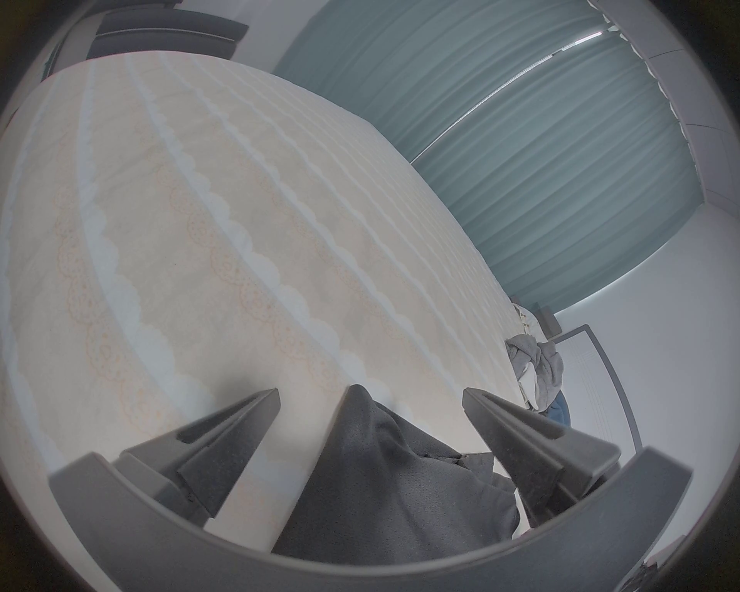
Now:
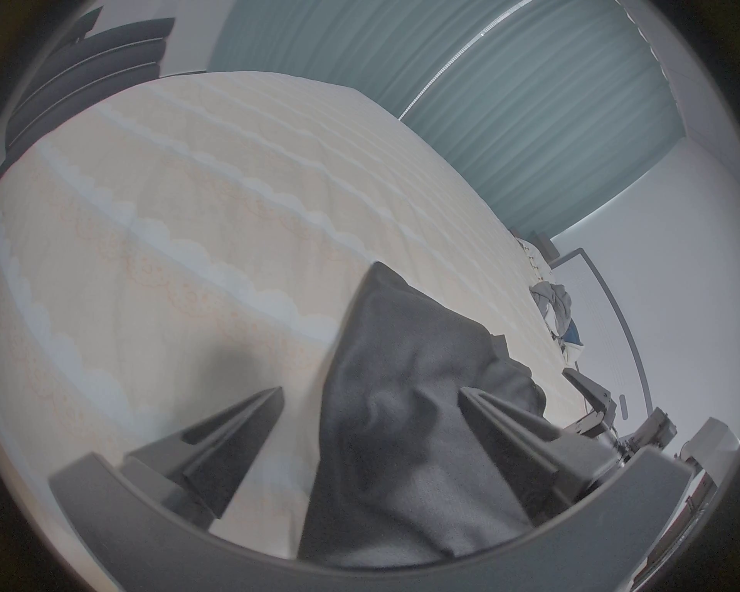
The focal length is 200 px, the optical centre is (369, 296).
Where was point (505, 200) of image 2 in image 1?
[508, 263]
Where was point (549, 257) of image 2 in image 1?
[549, 332]
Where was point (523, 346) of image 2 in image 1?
[418, 367]
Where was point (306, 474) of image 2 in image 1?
moved
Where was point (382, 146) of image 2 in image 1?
[320, 122]
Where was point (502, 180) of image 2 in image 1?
[507, 240]
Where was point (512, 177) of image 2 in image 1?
[518, 238]
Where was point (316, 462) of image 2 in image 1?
moved
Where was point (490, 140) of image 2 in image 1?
[498, 195]
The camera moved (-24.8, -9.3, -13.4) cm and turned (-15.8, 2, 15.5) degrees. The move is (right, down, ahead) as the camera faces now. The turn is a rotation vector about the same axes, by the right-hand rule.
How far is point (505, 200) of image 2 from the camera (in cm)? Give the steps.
Same point in image 1: (508, 263)
Lens distortion: too large to triangulate
Estimated depth ~ 136.8 cm
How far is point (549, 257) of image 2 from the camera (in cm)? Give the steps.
Same point in image 1: (549, 332)
Lens distortion: too large to triangulate
Estimated depth ~ 137.5 cm
